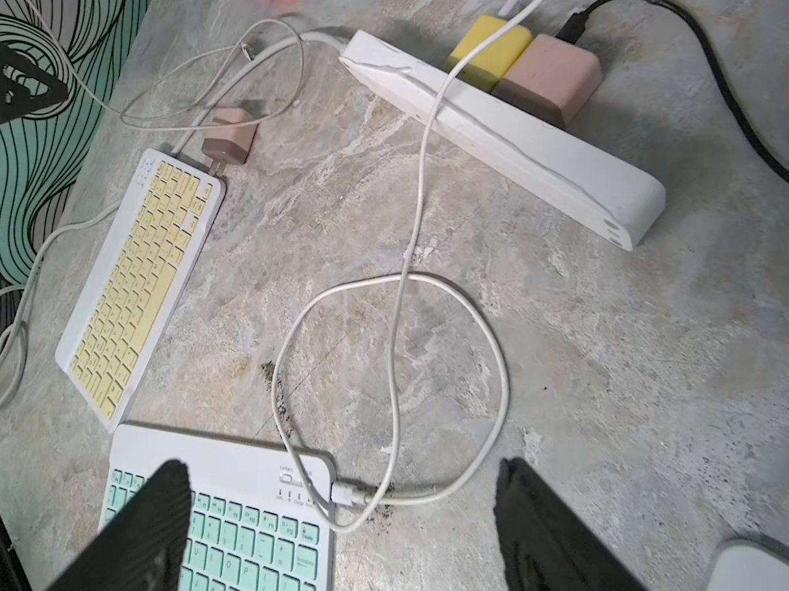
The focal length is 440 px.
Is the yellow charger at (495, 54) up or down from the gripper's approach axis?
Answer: Up
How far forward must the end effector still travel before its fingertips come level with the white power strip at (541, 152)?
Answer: 15 centimeters
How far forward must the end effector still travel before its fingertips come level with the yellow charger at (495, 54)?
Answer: 22 centimeters
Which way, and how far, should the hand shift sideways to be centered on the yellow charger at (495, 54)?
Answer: 10 centimeters to the right
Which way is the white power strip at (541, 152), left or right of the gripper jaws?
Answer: Right
